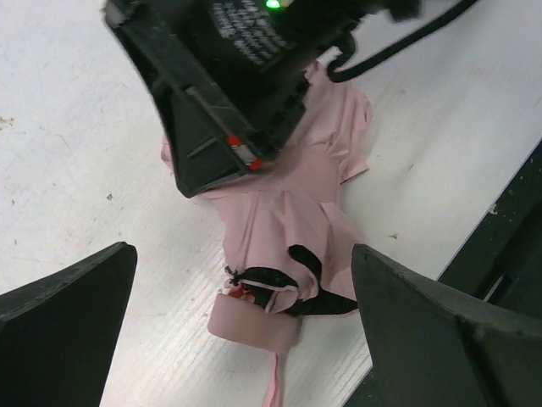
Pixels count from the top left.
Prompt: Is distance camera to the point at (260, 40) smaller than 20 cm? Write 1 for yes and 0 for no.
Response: 1

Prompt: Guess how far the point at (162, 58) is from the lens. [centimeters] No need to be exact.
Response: 16

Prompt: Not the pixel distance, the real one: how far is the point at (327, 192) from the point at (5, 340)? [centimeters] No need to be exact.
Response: 17

